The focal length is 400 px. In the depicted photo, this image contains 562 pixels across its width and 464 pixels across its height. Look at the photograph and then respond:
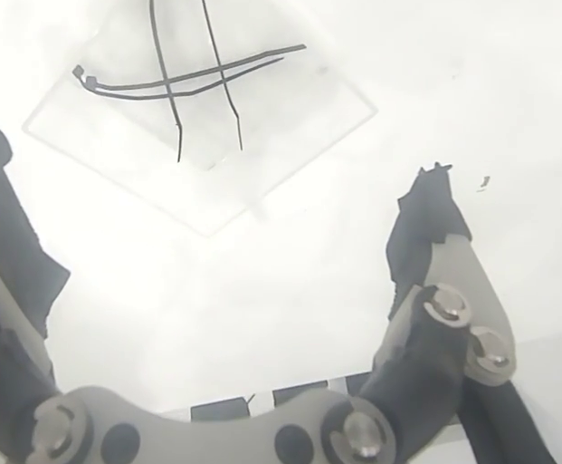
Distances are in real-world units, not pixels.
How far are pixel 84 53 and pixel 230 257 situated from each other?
0.521 ft

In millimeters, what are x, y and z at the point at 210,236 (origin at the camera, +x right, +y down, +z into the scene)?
(-47, 1, 256)

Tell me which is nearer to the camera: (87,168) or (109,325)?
(87,168)

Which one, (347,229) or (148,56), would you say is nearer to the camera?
(148,56)

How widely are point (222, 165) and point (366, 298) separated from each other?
0.166 meters

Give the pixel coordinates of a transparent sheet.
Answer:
[289,111]

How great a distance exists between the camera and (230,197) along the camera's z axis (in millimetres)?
232

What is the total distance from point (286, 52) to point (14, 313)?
14.5 centimetres

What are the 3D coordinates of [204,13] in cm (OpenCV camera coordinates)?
(-3.2, -9.1, 15.1)

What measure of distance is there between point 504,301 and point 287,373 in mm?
187

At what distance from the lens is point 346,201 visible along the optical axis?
0.247m

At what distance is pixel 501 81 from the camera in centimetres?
19.9

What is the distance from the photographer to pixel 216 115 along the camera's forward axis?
0.621ft

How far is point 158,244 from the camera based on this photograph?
0.256 meters

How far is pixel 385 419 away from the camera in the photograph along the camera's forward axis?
76mm

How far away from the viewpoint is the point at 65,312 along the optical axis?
0.298m

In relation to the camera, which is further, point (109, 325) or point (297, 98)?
point (109, 325)

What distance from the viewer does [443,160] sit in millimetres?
232
